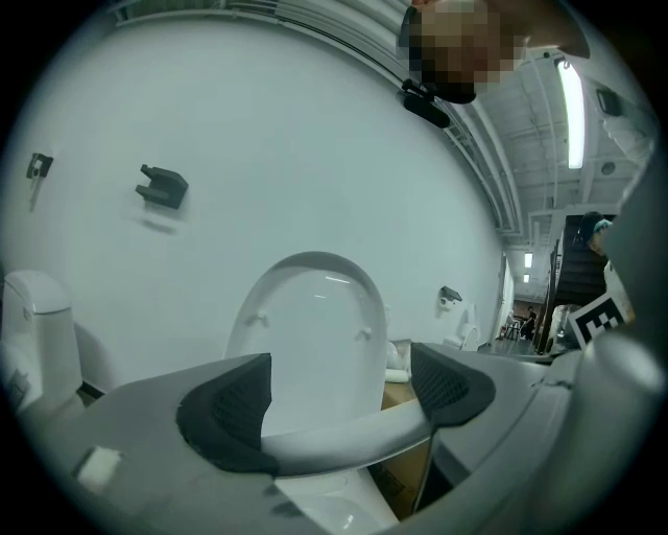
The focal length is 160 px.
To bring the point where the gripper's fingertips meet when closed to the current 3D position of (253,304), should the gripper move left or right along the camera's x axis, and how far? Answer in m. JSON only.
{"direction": "left", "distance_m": 0.170}

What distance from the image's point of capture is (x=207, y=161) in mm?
400

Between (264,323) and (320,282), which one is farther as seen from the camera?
(320,282)

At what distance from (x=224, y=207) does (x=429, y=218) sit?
114.0 cm

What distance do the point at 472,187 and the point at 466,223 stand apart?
0.658m

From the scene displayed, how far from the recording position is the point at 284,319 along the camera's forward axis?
31.0cm

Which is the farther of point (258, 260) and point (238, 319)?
point (258, 260)

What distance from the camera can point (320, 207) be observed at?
2.002ft

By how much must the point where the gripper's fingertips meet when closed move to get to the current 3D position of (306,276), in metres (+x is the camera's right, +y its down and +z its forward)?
(-0.076, -0.035, 0.233)

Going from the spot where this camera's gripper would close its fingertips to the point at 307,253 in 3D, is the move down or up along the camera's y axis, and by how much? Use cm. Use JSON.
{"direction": "up", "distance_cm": 8.4}

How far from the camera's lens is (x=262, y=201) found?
50.8cm

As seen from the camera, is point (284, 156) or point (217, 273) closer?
point (217, 273)

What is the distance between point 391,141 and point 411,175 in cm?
24.7

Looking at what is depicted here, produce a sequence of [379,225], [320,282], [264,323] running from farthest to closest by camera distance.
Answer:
[379,225] > [320,282] > [264,323]

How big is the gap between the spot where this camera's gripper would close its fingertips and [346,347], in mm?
281

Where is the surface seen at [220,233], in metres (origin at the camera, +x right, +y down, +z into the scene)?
(-0.390, -0.116, 0.450)

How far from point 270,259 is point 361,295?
0.343 m

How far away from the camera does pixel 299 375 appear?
30.1cm

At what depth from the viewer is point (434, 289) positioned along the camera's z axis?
3.320 feet

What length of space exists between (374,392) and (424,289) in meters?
0.799

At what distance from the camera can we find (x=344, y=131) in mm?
644

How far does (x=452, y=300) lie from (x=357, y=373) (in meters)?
1.103

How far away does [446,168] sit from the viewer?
1.118 m

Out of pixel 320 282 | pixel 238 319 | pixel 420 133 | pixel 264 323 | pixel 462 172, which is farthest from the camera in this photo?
pixel 462 172

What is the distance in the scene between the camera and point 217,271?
0.451m

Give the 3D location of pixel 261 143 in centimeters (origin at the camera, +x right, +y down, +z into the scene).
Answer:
(-29.4, -48.4, 48.2)

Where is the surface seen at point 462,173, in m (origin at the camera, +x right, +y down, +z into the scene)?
(1.392, -1.045, 1.314)
